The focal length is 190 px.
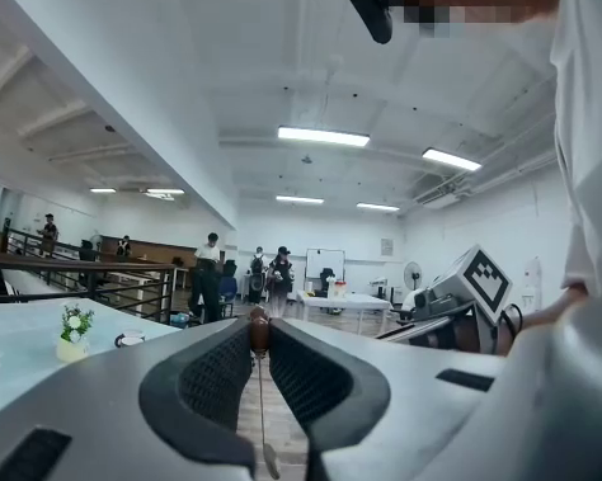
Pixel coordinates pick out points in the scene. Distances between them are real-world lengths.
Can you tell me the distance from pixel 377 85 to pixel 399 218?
4980 mm

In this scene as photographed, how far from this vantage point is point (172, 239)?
4974 mm

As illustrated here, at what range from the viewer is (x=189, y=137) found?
2.073 m

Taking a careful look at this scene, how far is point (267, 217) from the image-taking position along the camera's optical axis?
5.707 meters

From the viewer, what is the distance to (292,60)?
184.8 centimetres

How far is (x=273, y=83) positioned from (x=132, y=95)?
6.212 feet

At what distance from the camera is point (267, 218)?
570.7 centimetres

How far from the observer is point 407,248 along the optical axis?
6.298 m

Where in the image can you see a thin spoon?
[272, 461]

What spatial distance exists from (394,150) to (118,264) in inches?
188.96

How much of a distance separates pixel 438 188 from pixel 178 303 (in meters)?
6.726

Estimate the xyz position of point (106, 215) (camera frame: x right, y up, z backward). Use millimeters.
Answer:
(-6641, 787, -4485)

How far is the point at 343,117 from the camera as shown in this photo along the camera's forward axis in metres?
2.883

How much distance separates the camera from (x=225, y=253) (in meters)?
5.472

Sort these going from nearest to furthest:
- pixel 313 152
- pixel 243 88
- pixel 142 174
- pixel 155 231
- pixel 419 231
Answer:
pixel 243 88 → pixel 313 152 → pixel 142 174 → pixel 155 231 → pixel 419 231

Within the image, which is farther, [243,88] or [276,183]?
[276,183]

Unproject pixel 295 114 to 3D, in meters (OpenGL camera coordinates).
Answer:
(-0.025, 2.061, -2.797)

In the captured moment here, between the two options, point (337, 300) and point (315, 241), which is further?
point (315, 241)
